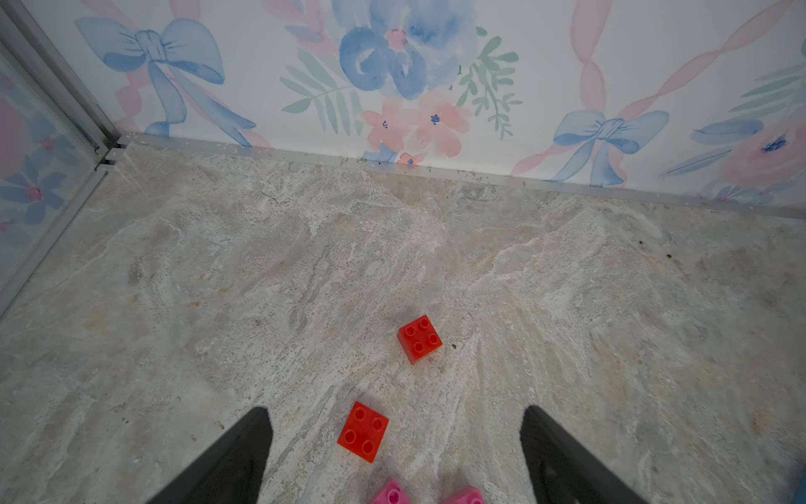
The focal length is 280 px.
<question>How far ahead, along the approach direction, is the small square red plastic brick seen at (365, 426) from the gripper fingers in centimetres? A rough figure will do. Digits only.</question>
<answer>8</answer>
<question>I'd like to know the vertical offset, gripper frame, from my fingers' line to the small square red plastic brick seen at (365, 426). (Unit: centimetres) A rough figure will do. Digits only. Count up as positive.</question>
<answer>-13</answer>
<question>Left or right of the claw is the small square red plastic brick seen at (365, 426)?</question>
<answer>left</answer>
